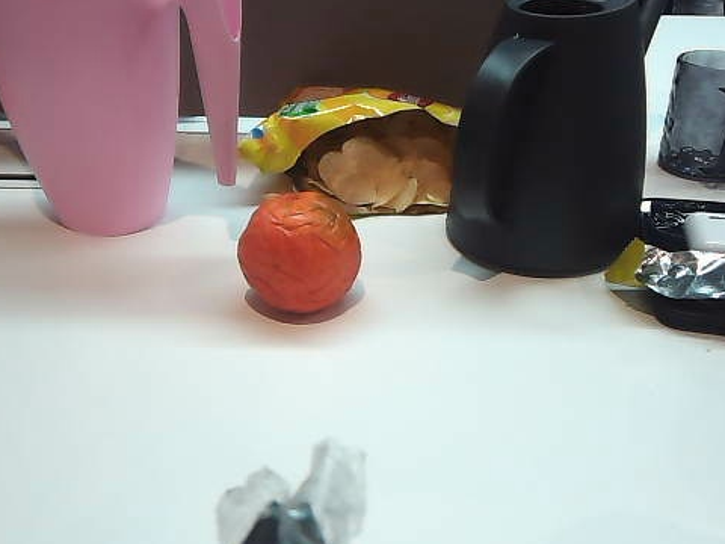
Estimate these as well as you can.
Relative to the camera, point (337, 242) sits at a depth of 39.5 centimetres.
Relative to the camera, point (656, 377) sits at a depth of 37.1 centimetres.
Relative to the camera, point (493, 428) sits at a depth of 33.7 centimetres.
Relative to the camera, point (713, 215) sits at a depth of 46.4 centimetres.
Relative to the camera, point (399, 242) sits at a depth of 50.5 centimetres.
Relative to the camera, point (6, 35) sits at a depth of 42.4 centimetres.
